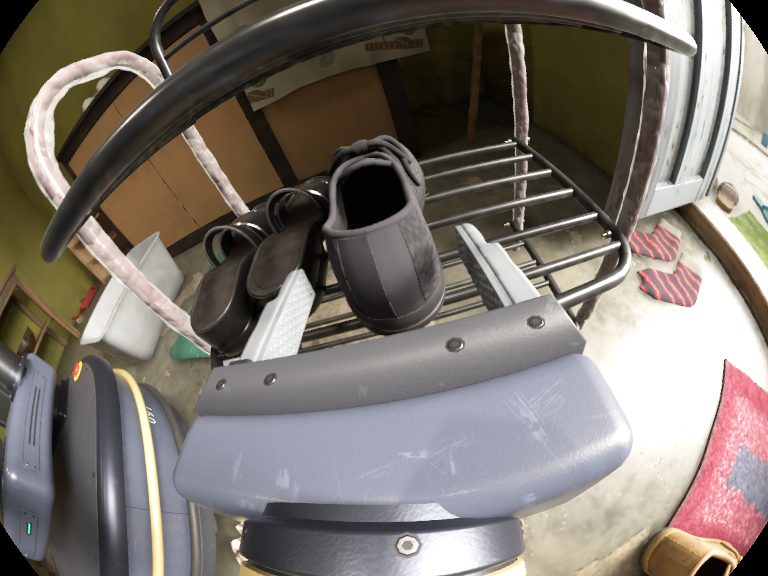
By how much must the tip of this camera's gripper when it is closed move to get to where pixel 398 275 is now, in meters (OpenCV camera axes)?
(0.010, 0.009, -0.014)

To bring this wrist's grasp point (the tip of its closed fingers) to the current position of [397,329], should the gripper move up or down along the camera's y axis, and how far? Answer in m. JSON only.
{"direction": "down", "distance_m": 0.043}

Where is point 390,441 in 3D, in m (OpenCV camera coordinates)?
(0.001, 0.029, 0.045)

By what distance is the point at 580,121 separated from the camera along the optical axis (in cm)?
58.0

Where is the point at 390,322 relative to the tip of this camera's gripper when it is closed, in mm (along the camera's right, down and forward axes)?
(6, 37, 16)

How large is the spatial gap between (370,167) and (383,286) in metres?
0.237

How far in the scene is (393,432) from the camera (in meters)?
0.046

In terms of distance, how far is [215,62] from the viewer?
0.131 feet

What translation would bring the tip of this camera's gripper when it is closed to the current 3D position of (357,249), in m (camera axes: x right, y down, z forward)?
(-0.011, -0.004, -0.020)

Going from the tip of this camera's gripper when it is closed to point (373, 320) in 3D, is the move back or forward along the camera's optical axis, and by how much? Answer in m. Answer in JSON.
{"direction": "forward", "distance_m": 0.019}

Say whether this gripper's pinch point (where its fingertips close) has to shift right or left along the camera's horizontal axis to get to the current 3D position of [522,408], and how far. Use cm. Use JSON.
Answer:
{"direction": "right", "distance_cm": 2.8}

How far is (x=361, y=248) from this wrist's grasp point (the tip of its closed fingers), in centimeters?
2.3

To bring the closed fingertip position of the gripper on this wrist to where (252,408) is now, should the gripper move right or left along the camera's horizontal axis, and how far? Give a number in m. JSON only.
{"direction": "left", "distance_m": 0.032}

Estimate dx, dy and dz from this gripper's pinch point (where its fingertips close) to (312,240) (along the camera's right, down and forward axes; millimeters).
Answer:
(-59, -25, 68)

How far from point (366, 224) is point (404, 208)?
0.110m

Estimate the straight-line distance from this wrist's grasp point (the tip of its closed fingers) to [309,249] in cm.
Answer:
8.5

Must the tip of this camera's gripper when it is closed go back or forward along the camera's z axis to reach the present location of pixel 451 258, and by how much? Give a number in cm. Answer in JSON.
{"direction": "forward", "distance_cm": 7.0}

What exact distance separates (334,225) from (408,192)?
2.09 inches

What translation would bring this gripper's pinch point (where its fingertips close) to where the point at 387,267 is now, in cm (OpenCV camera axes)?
(0.4, 0.5, -1.7)

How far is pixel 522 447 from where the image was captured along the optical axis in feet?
0.118
